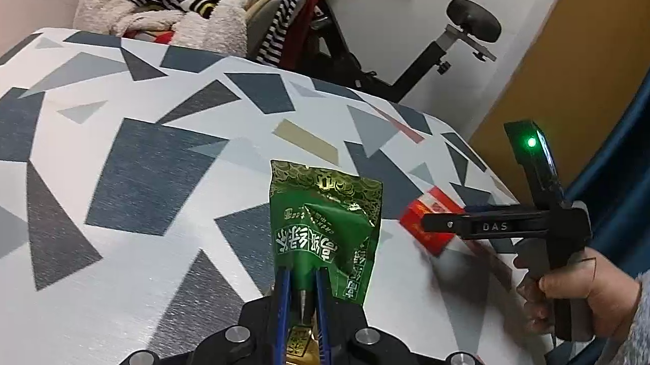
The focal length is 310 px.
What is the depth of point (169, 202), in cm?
23.8
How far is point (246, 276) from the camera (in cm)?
21.6
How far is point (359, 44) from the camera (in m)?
1.28
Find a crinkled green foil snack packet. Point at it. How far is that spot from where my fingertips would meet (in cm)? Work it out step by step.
Where the fingertips would meet: at (299, 276), depth ≈ 13.1 cm
Crinkled green foil snack packet: at (326, 213), depth ≈ 13.0 cm
Forward = object depth − fingertip depth = 13.0 − 13.1 = -0.1 cm
Right of the fingertips ≈ 1.1 cm
Down from the fingertips ≈ -2.7 cm
Total distance = √(forward² + right² + down²) = √((-0.1)² + 1.1² + (-2.7)²) = 2.9 cm
